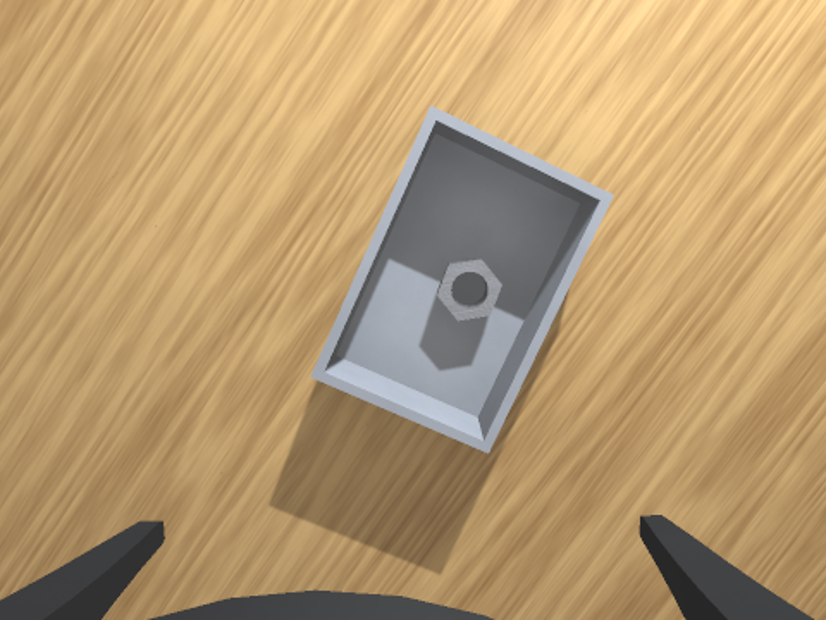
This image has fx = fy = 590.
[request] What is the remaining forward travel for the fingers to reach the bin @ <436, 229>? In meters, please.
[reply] Around 0.297 m.
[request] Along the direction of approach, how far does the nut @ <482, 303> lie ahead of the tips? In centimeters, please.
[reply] Around 27.7 cm.
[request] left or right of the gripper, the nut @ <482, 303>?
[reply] Right.
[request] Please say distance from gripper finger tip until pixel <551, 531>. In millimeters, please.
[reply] Around 355 mm.
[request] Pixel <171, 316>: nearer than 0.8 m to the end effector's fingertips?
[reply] Yes.
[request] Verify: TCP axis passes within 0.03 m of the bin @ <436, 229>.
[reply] No.
